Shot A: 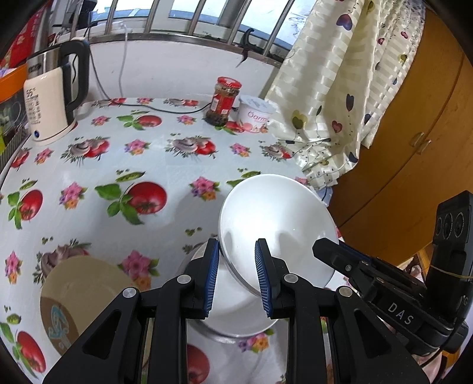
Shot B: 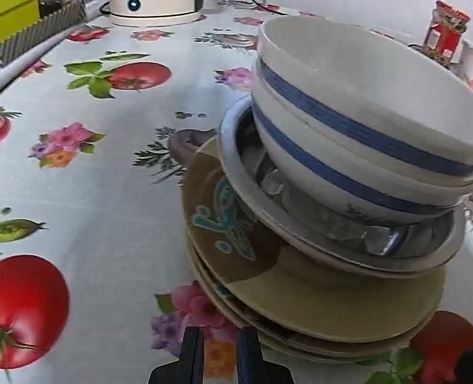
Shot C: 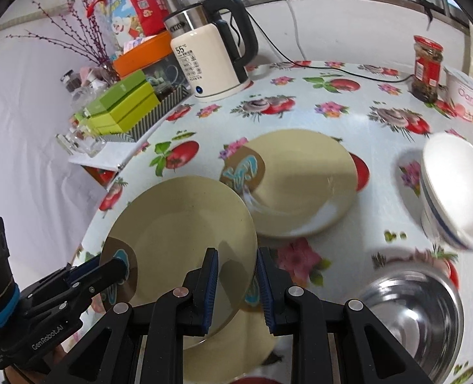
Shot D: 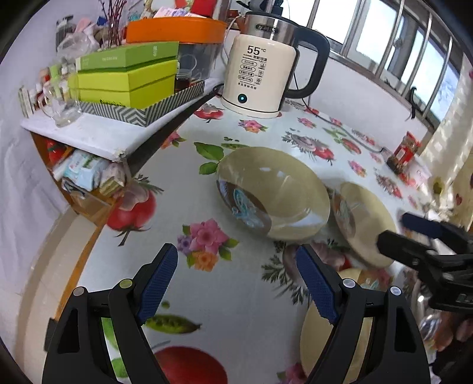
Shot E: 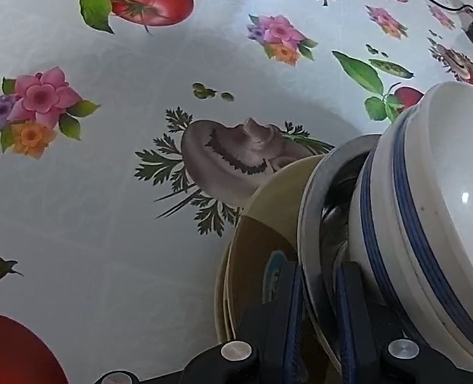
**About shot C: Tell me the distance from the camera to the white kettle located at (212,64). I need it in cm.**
Approximately 35.5cm.

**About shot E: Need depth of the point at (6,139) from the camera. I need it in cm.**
Approximately 16.7cm.

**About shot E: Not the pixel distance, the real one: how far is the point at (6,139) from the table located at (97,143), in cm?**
Approximately 4.9cm.

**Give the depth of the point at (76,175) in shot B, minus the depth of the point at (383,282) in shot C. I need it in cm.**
9.4cm.

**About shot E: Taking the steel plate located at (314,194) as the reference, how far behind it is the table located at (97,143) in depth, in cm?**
Approximately 4.9cm.

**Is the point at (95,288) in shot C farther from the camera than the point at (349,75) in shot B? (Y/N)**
N.

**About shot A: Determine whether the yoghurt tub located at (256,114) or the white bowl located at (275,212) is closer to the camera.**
The white bowl.

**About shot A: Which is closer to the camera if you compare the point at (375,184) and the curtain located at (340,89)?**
The curtain located at (340,89).

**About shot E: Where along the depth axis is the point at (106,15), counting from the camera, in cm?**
Approximately 22.5cm.

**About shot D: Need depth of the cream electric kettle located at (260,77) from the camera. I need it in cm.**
Approximately 29.6cm.

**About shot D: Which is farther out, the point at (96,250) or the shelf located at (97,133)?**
The shelf located at (97,133).

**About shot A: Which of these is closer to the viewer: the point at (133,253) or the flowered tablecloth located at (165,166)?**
The point at (133,253).

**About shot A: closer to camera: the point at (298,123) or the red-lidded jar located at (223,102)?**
The red-lidded jar located at (223,102).

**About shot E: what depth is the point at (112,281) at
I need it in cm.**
Approximately 15.9cm.

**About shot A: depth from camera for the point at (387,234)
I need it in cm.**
Approximately 71.2cm.

